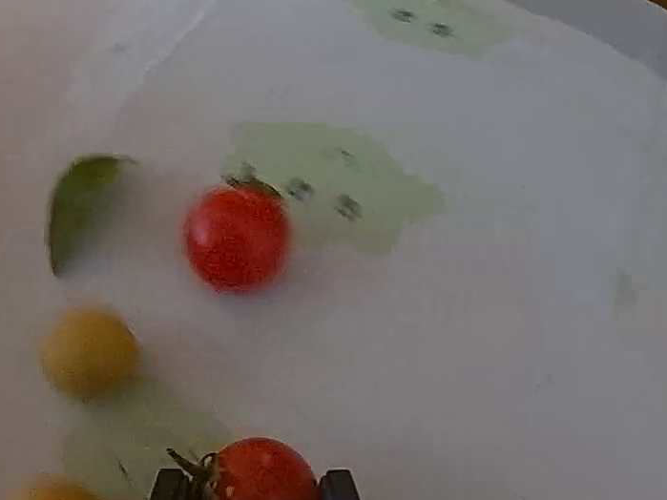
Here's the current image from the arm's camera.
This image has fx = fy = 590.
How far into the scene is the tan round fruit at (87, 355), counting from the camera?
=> Around 141 mm.
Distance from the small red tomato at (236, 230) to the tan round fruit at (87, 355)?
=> It's about 49 mm.
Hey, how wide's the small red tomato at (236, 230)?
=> Around 27 mm, I'd say.
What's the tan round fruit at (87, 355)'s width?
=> About 25 mm.
